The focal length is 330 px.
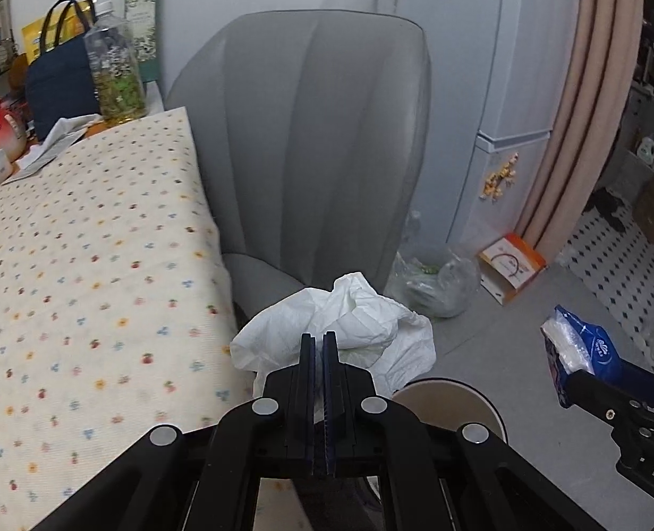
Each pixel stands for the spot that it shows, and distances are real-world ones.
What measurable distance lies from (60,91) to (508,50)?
0.966 metres

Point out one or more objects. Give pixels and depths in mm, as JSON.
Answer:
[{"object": "table", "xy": [50, 292], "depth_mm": 197}, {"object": "chair", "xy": [315, 133], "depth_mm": 443}, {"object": "crumpled white tissue", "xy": [342, 314], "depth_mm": 138}]

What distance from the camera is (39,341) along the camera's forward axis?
0.166 m

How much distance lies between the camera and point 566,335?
141 millimetres

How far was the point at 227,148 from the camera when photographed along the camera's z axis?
1.734ft

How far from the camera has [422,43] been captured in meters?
0.314

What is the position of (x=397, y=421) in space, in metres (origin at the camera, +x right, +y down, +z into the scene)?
(0.017, 0.037, 0.071)

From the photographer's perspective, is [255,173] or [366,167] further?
[255,173]

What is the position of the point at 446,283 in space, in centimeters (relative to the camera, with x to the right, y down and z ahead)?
(34.4, 5.3, 90.1)

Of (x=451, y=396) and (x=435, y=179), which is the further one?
(x=435, y=179)

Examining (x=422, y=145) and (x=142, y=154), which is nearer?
(x=422, y=145)

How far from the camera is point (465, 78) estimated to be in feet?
2.364

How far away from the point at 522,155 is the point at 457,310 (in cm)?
55.1

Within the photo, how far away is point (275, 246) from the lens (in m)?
0.605

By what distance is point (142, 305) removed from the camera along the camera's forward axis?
0.644 ft

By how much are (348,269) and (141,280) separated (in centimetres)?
28.0

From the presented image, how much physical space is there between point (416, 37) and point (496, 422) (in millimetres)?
567

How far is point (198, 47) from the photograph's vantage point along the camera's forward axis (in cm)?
72.9
